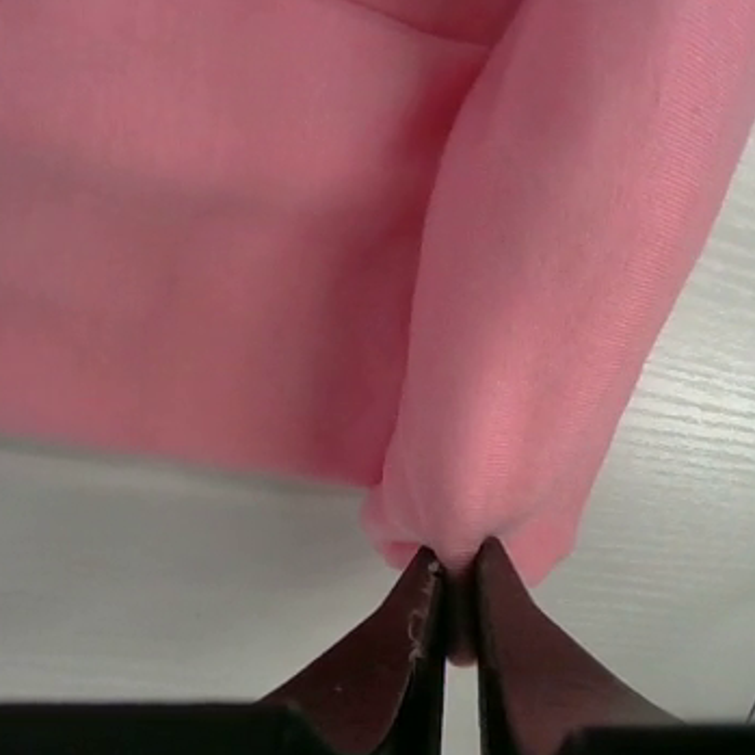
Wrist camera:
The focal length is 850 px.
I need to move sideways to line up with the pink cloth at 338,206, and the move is 2.0cm to the left.
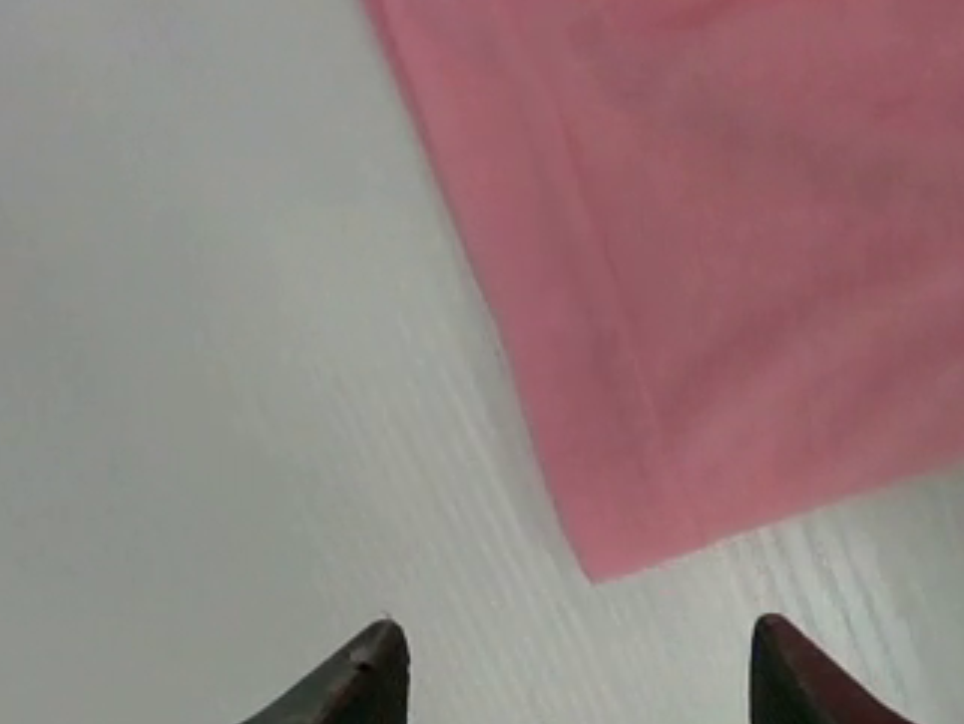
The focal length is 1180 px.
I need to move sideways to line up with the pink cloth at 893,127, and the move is 5.1cm to the right.
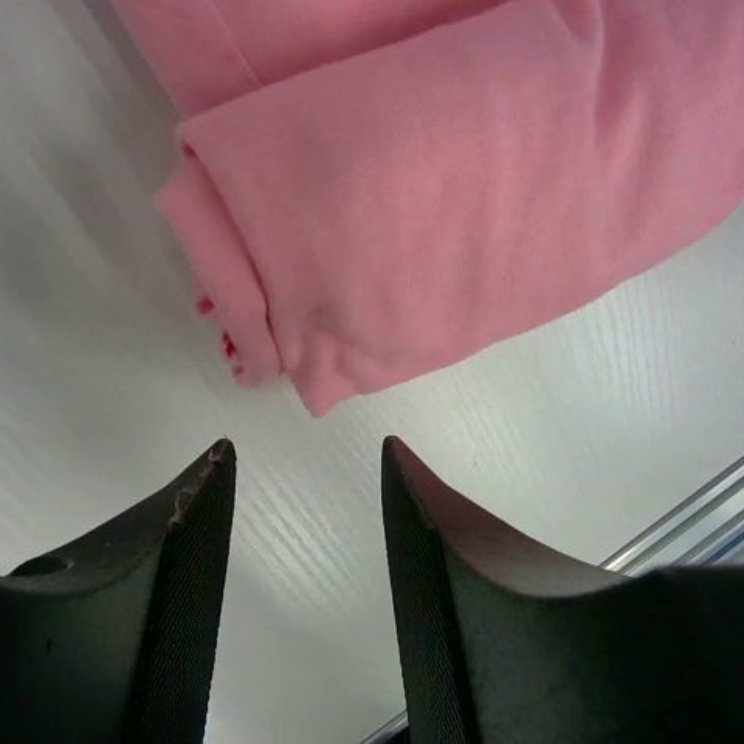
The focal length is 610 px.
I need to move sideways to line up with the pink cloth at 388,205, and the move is 1.8cm to the right.
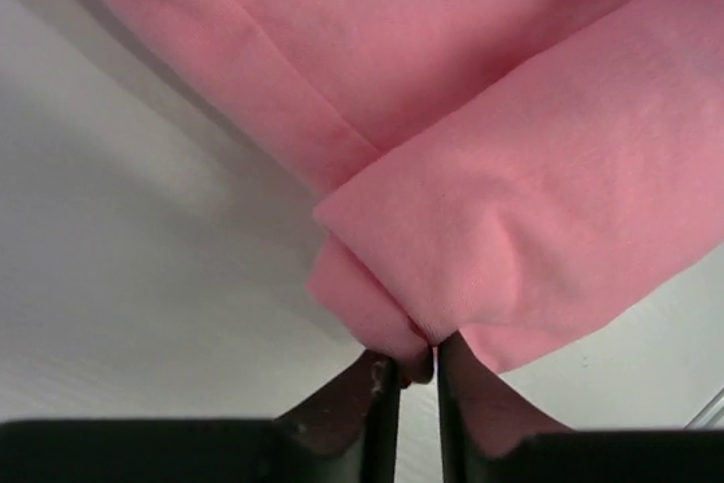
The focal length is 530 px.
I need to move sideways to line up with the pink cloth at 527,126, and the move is 2.9cm to the right.
